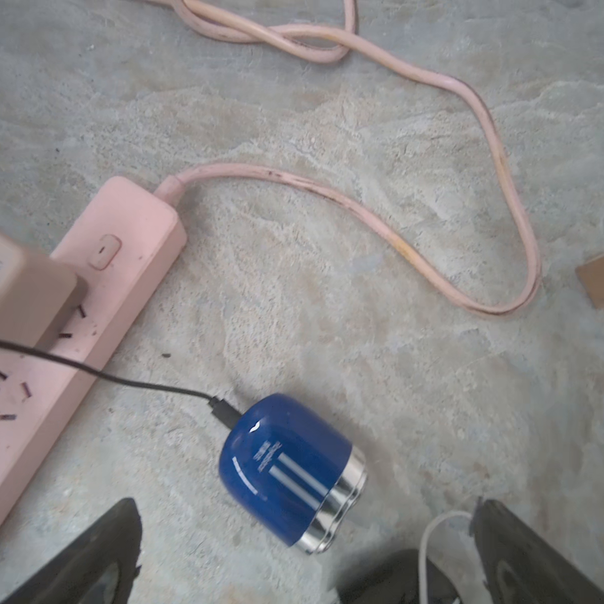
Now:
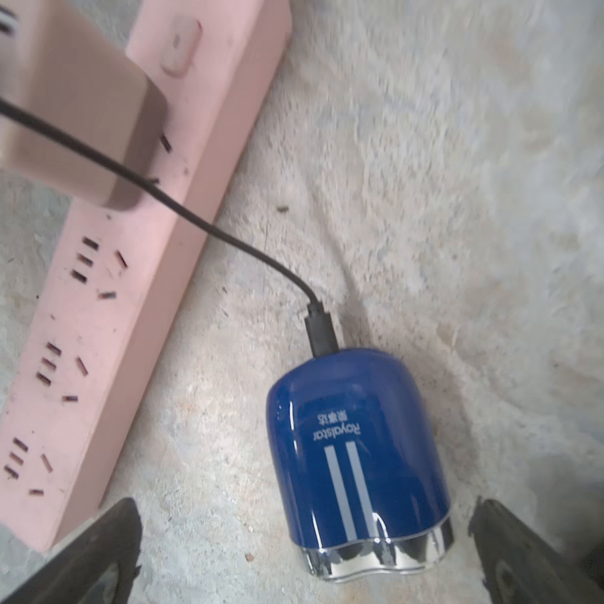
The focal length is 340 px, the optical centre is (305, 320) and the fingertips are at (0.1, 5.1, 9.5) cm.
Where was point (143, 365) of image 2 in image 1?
[25, 474]
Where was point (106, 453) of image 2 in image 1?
out of view
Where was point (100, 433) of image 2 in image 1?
out of view
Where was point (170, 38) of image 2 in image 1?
[97, 247]
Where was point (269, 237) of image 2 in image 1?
[153, 373]
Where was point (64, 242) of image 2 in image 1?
out of view
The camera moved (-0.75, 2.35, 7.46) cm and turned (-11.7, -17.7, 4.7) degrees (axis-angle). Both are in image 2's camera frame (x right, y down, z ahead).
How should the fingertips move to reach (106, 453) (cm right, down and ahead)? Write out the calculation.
Same point in image 1: out of view, so can't triangulate
Depth by eye ≈ 15.2 cm
Right of the camera ≈ -8.9 cm
Down from the camera ≈ 5.5 cm
From the fingertips = (right, down, depth) − fingertips = (-8.9, 5.5, 15.2) − (0.1, 5.1, 9.5) = (-9.0, 0.4, 5.7) cm
Between the fingers? no
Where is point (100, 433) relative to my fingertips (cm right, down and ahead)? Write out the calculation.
Same point in image 1: out of view, so can't triangulate
Depth by eye ≈ 14.1 cm
Right of the camera ≈ -8.5 cm
Down from the camera ≈ 4.3 cm
From the fingertips = (right, down, depth) − fingertips = (-8.5, 4.3, 14.1) − (0.1, 5.1, 9.5) = (-8.6, -0.8, 4.6) cm
Between the fingers? no
